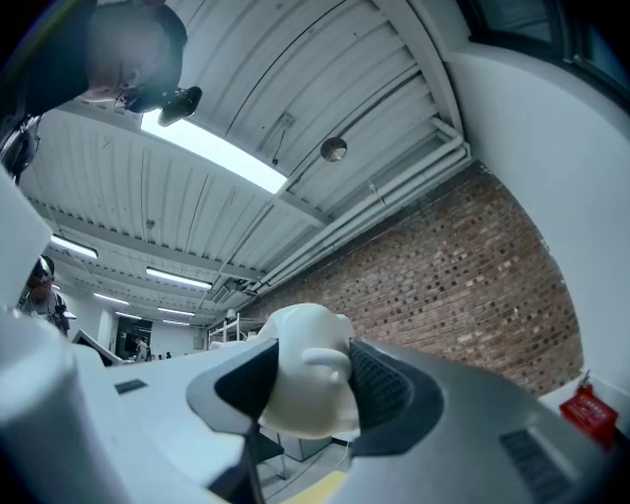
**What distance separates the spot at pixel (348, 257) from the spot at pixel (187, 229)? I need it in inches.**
87.8 in

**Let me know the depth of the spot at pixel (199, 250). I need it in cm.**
228.7 cm

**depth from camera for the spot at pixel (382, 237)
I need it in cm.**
175.8 cm

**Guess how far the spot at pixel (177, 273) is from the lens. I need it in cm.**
264.7 cm

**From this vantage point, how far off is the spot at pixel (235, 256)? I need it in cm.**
258.8 cm

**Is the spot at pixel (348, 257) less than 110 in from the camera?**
yes

